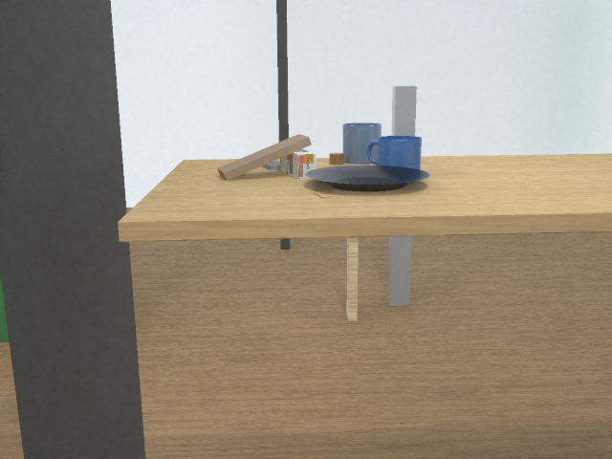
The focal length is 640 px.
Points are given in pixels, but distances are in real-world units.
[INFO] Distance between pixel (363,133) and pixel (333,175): 0.226 m
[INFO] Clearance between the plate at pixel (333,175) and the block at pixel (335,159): 0.143 m
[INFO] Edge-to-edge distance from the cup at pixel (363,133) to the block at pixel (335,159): 0.008 m
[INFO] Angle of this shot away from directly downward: 76°
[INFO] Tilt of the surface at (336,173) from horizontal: 20°
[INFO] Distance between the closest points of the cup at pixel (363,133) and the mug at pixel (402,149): 0.081 m
